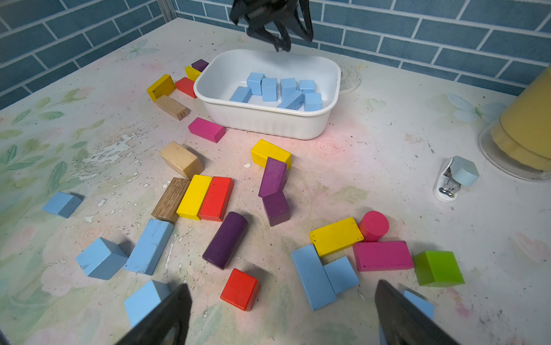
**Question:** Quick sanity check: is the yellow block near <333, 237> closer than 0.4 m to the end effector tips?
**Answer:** yep

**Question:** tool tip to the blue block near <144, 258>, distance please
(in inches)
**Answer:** 8.5 in

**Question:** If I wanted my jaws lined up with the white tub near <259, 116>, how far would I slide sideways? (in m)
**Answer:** left 0.034 m

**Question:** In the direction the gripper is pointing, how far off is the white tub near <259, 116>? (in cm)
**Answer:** 26.5 cm

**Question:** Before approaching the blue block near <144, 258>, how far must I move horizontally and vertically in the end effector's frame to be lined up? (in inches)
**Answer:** left 6.4 in, down 3.7 in

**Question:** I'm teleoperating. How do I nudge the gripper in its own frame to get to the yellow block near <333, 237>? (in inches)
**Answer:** right 2.6 in, down 3.1 in, forward 4.7 in

